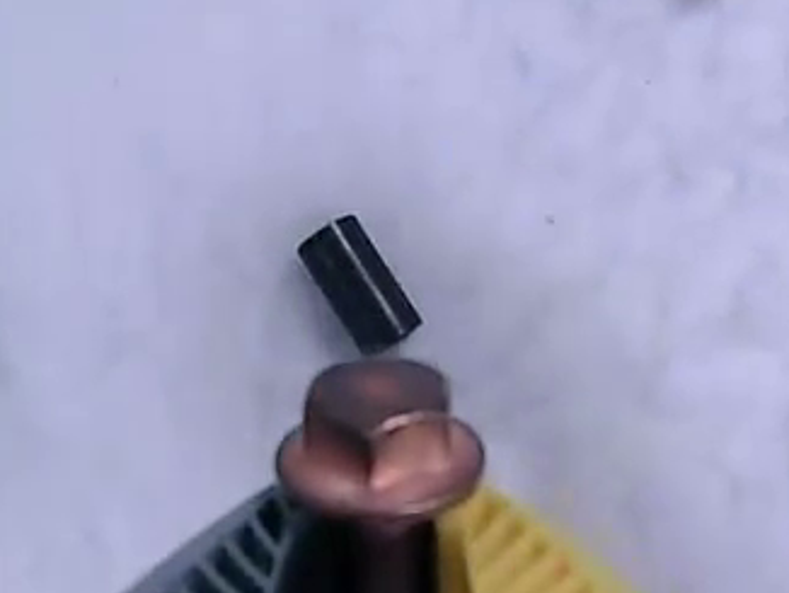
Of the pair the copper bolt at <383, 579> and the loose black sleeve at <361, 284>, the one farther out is the loose black sleeve.
